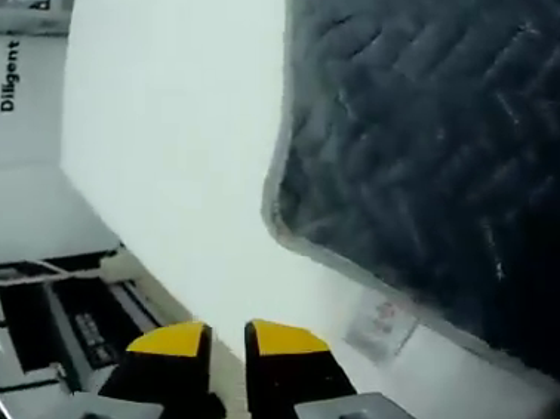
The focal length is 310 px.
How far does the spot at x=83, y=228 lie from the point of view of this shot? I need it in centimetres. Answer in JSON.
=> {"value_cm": 207.4}
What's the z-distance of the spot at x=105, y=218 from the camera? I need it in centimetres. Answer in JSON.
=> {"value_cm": 40.8}
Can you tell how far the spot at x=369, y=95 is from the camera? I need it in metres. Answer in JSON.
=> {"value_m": 0.130}
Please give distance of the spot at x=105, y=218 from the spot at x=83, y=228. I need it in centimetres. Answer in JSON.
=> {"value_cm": 207.6}
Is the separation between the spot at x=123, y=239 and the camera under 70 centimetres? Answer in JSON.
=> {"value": true}
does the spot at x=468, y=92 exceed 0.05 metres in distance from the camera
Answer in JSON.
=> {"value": true}
